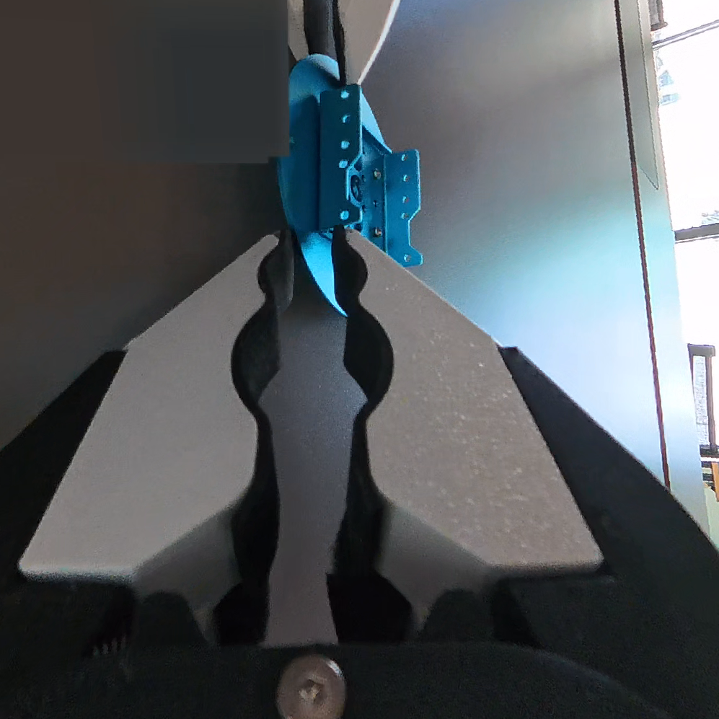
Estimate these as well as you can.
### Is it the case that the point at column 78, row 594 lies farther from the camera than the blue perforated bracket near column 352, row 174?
no

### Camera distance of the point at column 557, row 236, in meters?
0.358

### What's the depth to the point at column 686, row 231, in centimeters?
334.9

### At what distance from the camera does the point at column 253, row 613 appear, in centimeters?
14.6

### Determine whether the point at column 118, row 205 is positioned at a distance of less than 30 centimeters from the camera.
yes

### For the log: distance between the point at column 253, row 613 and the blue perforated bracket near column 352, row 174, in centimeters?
11.4

